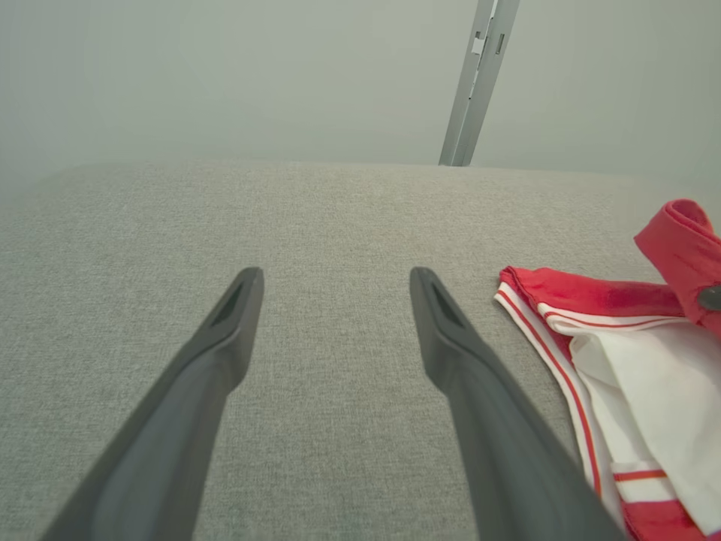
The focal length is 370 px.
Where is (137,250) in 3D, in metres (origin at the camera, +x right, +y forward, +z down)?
(-0.173, 0.266, -0.015)

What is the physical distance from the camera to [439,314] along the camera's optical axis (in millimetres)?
89

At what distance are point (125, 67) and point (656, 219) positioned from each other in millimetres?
766

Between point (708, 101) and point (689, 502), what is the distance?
1016 millimetres

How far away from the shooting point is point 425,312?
9.3 cm

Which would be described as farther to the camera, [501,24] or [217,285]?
[501,24]

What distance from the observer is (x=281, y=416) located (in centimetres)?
18.5

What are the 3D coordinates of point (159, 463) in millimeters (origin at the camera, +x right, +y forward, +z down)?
(-32, 56, 31)

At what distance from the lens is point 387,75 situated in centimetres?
68.6

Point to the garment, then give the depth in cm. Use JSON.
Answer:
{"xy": [671, 390], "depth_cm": 20.0}

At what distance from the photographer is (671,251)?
0.220 m

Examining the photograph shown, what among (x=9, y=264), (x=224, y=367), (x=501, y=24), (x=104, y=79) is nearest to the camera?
(x=224, y=367)

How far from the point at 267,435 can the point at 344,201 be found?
0.234 meters

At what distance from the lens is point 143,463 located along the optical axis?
5.5cm

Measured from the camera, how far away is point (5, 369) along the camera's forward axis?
17.9 cm

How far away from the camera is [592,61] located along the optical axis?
736 mm

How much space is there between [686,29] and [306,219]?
35.54 inches

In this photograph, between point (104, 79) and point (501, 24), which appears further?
point (501, 24)
